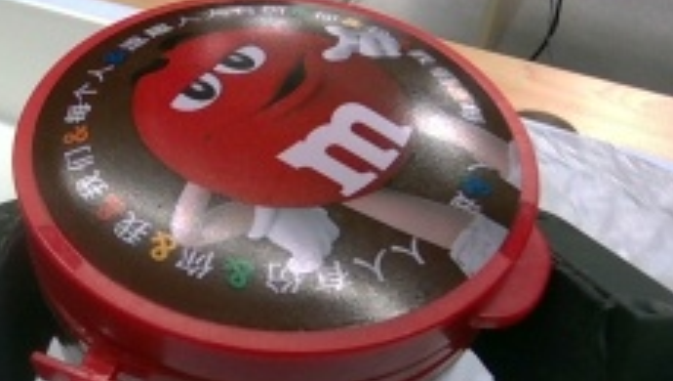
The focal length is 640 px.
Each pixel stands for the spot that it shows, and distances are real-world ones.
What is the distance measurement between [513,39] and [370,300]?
6.249 feet

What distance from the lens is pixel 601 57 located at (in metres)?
1.892

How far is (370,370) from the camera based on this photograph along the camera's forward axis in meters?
0.067

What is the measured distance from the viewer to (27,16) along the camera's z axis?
32.2 cm

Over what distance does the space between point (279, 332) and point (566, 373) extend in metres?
0.040

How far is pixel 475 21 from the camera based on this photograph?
1953 millimetres

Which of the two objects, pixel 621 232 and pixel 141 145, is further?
pixel 621 232

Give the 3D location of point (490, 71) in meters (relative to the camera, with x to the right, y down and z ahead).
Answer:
(0.108, -0.086, 0.495)

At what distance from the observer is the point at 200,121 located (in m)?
0.082

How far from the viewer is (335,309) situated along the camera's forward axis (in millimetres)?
66

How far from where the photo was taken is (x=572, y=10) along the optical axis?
208.5 centimetres

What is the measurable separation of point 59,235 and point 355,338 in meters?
0.034

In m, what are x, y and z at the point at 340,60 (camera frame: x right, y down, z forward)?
(0.000, -0.019, 0.095)

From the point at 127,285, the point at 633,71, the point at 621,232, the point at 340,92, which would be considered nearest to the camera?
the point at 127,285

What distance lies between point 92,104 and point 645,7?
2296 mm

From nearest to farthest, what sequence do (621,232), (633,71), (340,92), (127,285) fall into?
(127,285) → (340,92) → (621,232) → (633,71)

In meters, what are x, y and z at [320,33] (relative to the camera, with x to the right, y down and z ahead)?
(-0.003, -0.024, 0.099)

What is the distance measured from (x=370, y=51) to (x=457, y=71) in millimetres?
13

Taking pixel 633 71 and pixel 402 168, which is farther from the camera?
pixel 633 71

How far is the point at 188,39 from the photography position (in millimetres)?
94

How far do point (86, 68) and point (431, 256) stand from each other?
5.4 cm

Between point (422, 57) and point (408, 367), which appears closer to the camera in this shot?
point (408, 367)

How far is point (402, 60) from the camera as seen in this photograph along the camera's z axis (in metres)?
0.096
